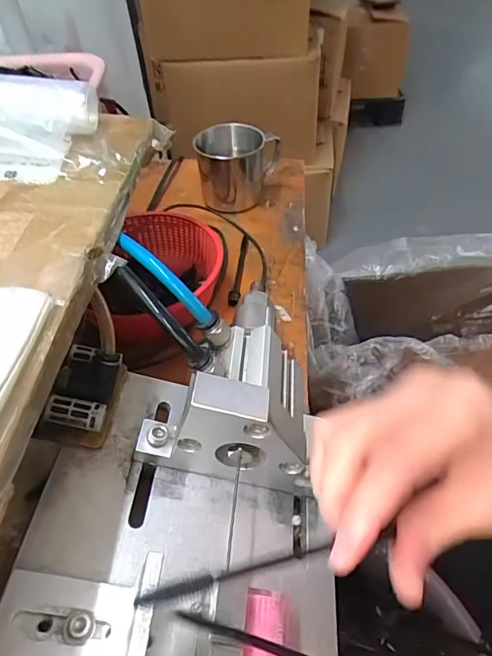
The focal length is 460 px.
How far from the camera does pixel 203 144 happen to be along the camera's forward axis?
1.563ft

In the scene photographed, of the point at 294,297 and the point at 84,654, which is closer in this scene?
the point at 84,654

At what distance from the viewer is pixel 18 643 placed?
184 mm

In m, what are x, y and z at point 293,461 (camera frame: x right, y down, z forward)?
(0.025, 0.070, 0.240)

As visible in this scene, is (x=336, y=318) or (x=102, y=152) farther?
(x=336, y=318)

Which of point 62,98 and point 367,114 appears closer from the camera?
point 62,98

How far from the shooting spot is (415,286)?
34.01 inches

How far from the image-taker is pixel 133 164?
292 millimetres

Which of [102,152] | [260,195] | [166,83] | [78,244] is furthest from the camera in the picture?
[166,83]

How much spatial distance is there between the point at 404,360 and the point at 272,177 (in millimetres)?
346

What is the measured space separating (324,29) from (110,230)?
1424 millimetres

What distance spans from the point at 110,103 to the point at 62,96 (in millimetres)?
1344

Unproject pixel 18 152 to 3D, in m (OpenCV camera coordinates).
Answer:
(-0.142, -0.109, 0.285)

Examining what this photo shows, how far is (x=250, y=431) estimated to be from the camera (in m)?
0.22

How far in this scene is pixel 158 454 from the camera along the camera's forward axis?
24.9 cm

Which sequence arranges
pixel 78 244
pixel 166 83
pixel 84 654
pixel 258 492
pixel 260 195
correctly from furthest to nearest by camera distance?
pixel 166 83 → pixel 260 195 → pixel 258 492 → pixel 78 244 → pixel 84 654

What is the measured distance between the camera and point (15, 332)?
0.18 meters

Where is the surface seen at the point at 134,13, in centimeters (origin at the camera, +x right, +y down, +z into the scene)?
(-34.1, -96.2, 139.8)

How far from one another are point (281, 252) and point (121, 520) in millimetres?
299

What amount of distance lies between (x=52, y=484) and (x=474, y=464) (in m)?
0.20

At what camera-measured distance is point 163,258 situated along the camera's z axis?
1.473 feet

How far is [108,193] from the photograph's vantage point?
26.9 cm

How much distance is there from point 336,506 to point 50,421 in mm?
152
